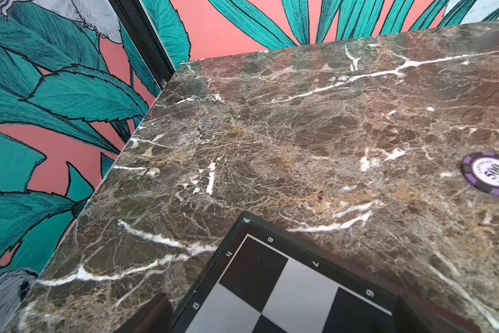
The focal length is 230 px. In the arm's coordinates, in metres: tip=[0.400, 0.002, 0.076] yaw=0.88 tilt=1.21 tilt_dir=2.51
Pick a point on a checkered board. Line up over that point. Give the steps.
Checkered board: at (277, 313)
Going straight down, the gripper lands at: (290, 322)
Offset right in the picture ~ -0.007 m
Offset up in the picture ~ 0.005 m
Picture right, in the arm's axes = (cos(yaw), sin(yaw)) = (cos(0.88), sin(0.88)) = (0.637, 0.771)
Picture up, in the arm's axes = (-sin(yaw), cos(yaw)) = (-0.771, 0.637)
Move = offset right * picture right + offset up * picture up = -0.007 * (0.637, 0.771) + 0.005 * (-0.771, 0.637) = (-0.008, -0.002) m
Goal = tip + move = (0.400, 0.002) + (-0.008, -0.002) = (0.392, 0.000) m
Distance to move = sqrt((-0.008)**2 + (-0.002)**2) = 0.008 m
Lined up already (within 0.02 m)? 0.008 < 0.02, so yes
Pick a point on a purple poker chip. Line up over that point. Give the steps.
Purple poker chip: at (495, 174)
Going straight down, the gripper lands at: (290, 322)
Offset right in the picture ~ 0.162 m
Offset up in the picture ~ 0.093 m
Picture right, in the arm's axes = (cos(yaw), sin(yaw)) = (cos(0.88), sin(0.88)) = (0.637, 0.771)
Picture up, in the arm's axes = (-sin(yaw), cos(yaw)) = (-0.771, 0.637)
Move = offset right * picture right + offset up * picture up = 0.162 * (0.637, 0.771) + 0.093 * (-0.771, 0.637) = (0.031, 0.184) m
Goal = tip + move = (0.400, 0.002) + (0.031, 0.184) = (0.431, 0.186) m
Distance to move = sqrt(0.031**2 + 0.184**2) = 0.187 m
Lined up already (within 0.02 m)? 0.187 >= 0.02, so no
